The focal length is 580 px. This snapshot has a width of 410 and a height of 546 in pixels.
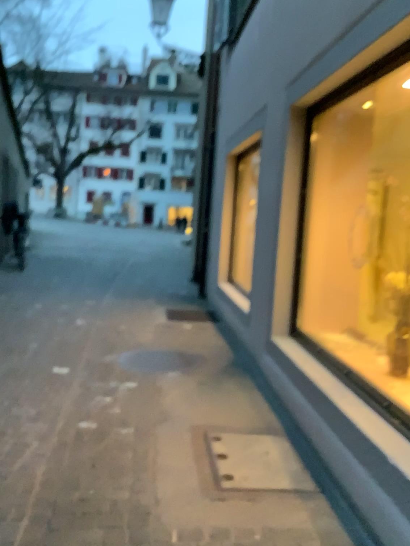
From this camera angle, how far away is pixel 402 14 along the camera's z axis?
225cm

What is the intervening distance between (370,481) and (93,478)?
1257 mm

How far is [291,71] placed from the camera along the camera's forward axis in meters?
3.97

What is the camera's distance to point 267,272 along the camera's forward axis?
14.6 feet

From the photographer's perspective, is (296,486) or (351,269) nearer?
(296,486)

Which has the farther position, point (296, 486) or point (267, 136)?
point (267, 136)

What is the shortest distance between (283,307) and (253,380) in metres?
0.60

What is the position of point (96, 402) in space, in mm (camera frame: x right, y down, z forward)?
(-707, 838, 3791)

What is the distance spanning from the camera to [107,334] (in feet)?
16.4

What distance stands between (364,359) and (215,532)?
134cm

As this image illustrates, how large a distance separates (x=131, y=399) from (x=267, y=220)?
1.70 meters

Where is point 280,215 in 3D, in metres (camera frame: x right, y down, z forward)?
(0.56, -0.43, 4.31)

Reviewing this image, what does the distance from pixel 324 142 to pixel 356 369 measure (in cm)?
186

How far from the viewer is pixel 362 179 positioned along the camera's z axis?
4.20 metres

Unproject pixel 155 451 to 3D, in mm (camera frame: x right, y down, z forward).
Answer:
(-259, 934, 3085)

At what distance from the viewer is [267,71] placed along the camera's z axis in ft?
15.6

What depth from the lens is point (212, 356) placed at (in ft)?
15.8

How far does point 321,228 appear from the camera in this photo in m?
4.30

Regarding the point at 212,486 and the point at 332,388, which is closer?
the point at 212,486

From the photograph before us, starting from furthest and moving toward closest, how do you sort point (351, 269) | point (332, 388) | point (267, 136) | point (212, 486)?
point (267, 136), point (351, 269), point (332, 388), point (212, 486)

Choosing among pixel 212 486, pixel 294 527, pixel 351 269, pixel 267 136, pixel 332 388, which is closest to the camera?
pixel 294 527

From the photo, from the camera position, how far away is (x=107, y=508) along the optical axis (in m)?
2.51

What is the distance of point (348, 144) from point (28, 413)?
2.82m
